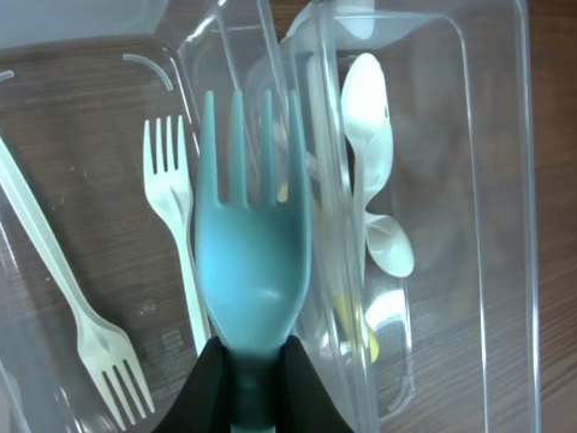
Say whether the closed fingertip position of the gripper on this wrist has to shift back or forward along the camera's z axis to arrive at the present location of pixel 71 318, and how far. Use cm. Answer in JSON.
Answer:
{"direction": "forward", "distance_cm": 11.2}

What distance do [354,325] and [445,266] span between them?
0.378 feet

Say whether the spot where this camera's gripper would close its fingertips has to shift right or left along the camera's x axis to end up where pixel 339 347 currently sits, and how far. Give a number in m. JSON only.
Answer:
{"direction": "right", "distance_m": 0.046}

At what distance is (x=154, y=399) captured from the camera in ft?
0.767

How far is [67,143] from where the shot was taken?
0.197 metres

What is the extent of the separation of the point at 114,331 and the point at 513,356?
0.395m

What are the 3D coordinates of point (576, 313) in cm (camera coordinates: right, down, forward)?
(32.9, 11.1, 47.1)

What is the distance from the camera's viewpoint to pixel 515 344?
417 mm

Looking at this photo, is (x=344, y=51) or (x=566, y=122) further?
(x=566, y=122)

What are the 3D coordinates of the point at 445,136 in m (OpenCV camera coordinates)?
(0.130, -0.067, 0.336)

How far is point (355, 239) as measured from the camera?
10.97 inches

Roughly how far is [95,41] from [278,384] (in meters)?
0.201

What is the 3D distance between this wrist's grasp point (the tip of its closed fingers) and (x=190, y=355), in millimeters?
166

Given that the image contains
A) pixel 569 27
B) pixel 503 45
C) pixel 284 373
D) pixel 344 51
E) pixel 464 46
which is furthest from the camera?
pixel 569 27

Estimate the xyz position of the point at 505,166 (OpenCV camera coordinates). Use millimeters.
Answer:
(201, -47, 379)

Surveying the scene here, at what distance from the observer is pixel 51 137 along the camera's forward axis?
19.3 cm

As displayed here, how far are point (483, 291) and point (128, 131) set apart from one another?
344mm

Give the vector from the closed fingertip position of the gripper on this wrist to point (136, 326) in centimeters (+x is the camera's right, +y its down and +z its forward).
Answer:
(-8.2, 3.1, 13.0)

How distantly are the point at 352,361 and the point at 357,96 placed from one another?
7.58 inches

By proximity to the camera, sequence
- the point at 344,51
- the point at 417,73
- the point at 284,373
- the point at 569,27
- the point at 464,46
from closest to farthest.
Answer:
the point at 284,373
the point at 344,51
the point at 417,73
the point at 464,46
the point at 569,27

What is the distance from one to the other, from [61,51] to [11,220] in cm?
9.1

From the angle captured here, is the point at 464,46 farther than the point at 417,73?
Yes

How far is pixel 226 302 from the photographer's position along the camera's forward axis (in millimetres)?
83

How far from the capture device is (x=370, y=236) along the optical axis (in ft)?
0.962

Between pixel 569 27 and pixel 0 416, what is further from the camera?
pixel 569 27

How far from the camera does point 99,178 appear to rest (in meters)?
0.207

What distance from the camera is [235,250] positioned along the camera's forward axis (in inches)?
3.35
